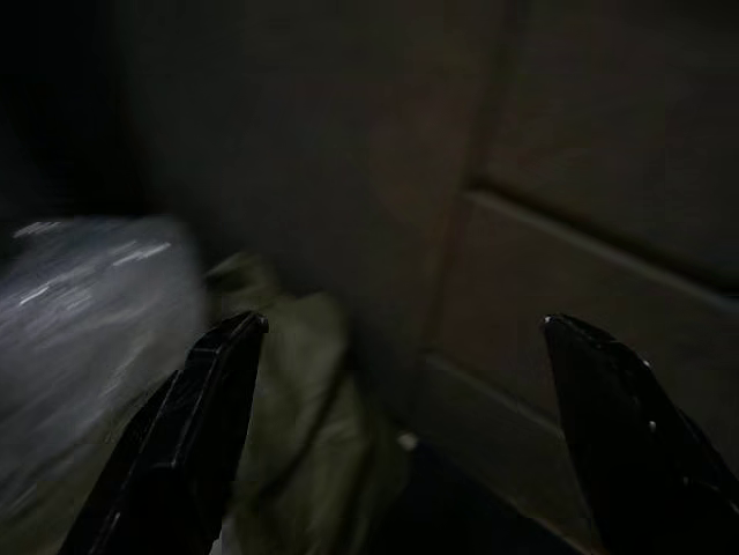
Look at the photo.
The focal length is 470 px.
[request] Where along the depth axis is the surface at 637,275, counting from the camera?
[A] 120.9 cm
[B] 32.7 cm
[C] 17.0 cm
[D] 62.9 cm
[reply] B
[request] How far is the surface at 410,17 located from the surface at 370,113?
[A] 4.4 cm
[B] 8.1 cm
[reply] B
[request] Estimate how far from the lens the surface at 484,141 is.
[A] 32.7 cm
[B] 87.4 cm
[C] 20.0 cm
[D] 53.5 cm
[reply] A
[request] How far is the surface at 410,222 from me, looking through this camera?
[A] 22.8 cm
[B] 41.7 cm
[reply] B
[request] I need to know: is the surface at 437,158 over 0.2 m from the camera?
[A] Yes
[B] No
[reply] A
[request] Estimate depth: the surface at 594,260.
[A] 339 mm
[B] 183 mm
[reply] A
